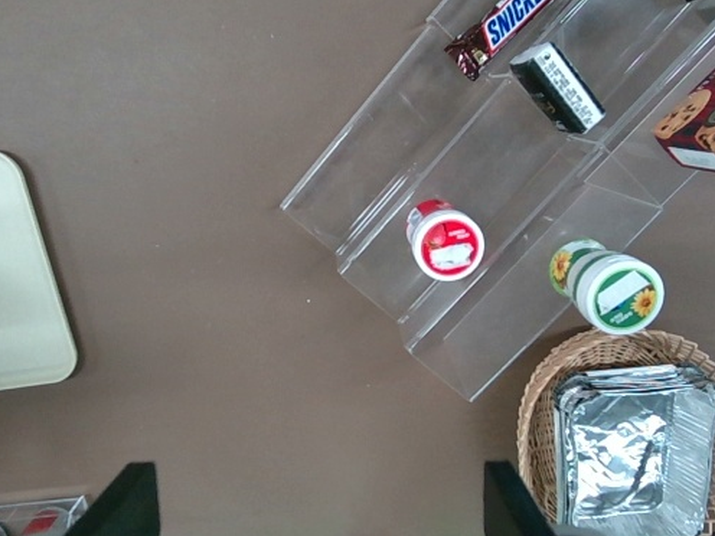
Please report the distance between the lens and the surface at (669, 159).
About 55.3 cm
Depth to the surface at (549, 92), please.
About 40.7 cm
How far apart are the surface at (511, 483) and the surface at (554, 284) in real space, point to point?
About 38.2 cm
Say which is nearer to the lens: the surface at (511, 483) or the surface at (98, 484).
The surface at (511, 483)
